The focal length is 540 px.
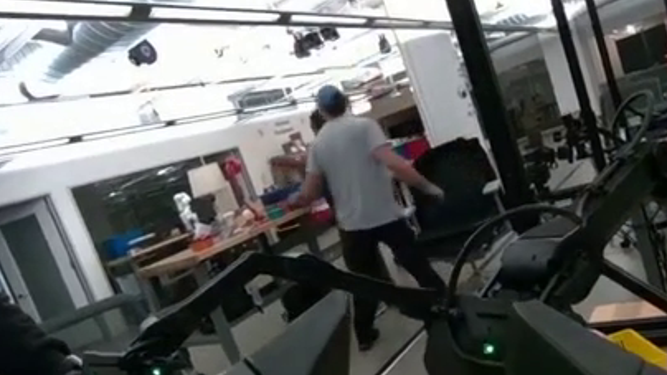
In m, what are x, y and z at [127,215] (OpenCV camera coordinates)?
(-1.901, 0.271, 5.188)

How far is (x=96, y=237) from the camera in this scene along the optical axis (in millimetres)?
5104

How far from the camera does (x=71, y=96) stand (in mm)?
5148

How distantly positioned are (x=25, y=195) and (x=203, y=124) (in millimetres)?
1684

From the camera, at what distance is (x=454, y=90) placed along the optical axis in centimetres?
566.0

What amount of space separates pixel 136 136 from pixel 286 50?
173.4cm

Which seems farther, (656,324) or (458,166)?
(458,166)

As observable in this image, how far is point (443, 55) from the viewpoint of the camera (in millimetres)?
5657

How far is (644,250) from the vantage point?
1.93 metres

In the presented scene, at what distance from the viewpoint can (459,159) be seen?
358.0 centimetres

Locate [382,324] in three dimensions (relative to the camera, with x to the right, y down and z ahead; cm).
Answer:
(38.7, 107.2, 412.3)

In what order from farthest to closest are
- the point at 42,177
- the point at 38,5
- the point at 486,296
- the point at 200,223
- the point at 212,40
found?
the point at 212,40
the point at 42,177
the point at 200,223
the point at 38,5
the point at 486,296

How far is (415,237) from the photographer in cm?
355.5

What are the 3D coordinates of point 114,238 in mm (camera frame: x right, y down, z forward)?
(-2007, 482, 5136)

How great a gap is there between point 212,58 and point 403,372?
379.8 cm

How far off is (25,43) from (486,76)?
3958 millimetres

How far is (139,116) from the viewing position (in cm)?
539.5

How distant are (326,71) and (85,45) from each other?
2.35 metres

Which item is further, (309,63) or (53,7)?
(309,63)

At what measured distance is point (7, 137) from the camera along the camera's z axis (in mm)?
4847

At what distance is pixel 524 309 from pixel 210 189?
411.9cm

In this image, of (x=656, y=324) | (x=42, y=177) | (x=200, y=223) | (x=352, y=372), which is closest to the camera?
(x=656, y=324)
